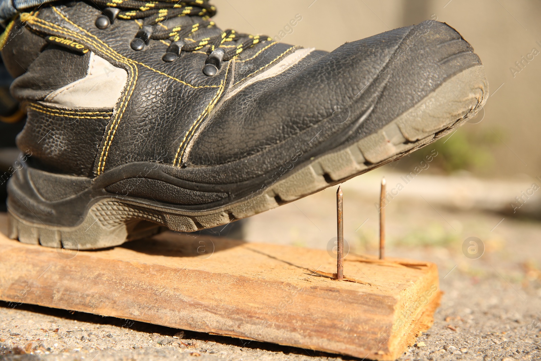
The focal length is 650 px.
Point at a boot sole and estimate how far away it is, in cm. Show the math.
Position in the image: (287, 189)
Edges: (11, 238), (485, 101)
Apparent size = sqrt((485 - 11)^2 + (238 - 101)^2) = 493 px
Physical size ≈ 28.8 cm
Depth = focal length * physical size / apparent size = 650 * 28.8 / 493 = 38.0 cm
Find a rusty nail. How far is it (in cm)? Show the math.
Position in the image: (339, 234)
Edges: (338, 185), (339, 278)
Apparent size = sqrt((339 - 338)^2 + (278 - 185)^2) = 93 px
Physical size ≈ 5.9 cm
Depth = focal length * physical size / apparent size = 650 * 5.9 / 93 = 41.2 cm
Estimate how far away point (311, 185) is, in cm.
37.4
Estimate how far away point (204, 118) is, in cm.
40.5
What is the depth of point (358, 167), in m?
0.369
